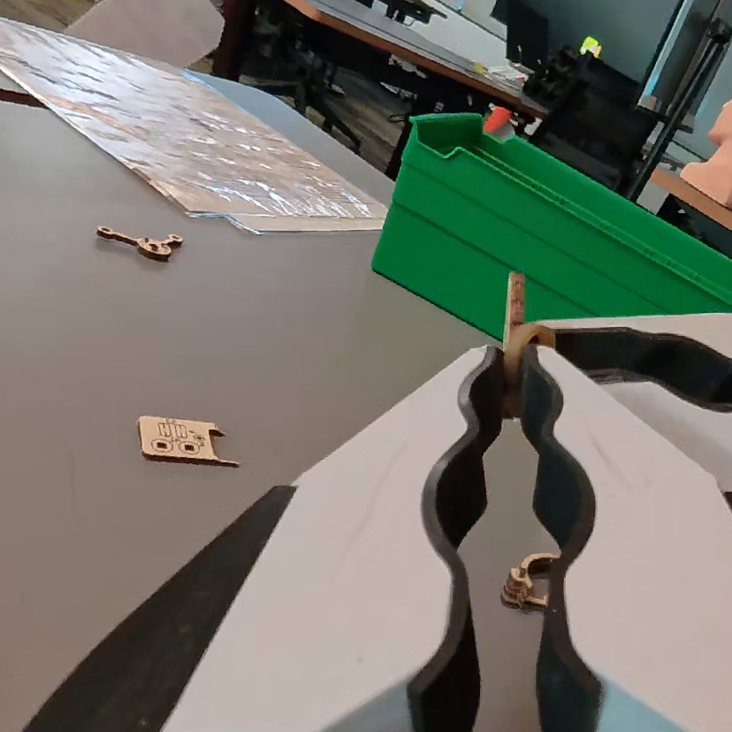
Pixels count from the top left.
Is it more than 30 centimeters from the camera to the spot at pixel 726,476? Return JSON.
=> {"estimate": false}
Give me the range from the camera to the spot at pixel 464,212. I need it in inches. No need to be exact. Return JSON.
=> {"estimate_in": 18}
